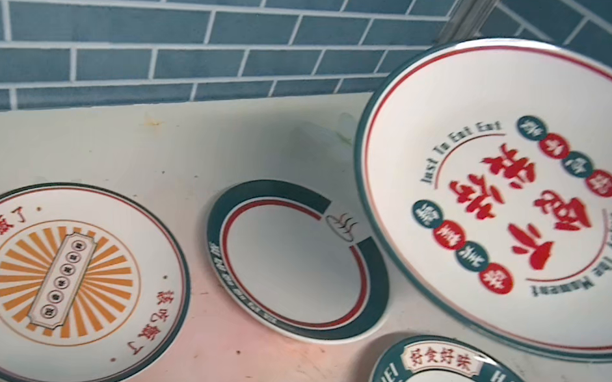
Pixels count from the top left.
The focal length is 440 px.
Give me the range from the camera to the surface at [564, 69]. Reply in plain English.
13.2 inches or so.

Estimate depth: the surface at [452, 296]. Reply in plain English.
Close to 9.8 inches.

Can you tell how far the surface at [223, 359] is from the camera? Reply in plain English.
Estimated at 12.5 inches.

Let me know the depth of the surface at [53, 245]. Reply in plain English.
Around 12.4 inches.

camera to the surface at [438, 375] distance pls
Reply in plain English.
I'd say 15.3 inches.

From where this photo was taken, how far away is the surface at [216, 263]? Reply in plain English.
About 14.4 inches from the camera.

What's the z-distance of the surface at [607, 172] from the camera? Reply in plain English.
12.2 inches from the camera.

